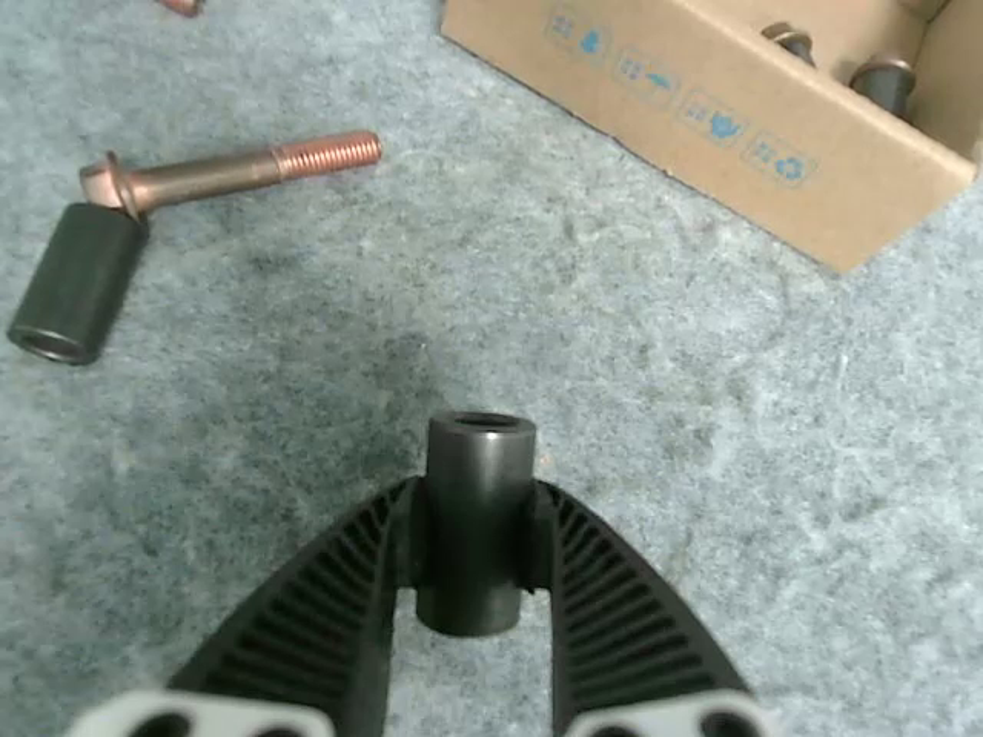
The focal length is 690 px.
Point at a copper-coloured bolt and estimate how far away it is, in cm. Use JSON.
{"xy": [145, 191], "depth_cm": 16.5}
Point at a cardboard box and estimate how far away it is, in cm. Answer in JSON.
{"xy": [770, 134], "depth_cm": 19.0}
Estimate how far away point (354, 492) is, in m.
0.16
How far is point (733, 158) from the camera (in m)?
0.20
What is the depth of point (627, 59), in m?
0.19
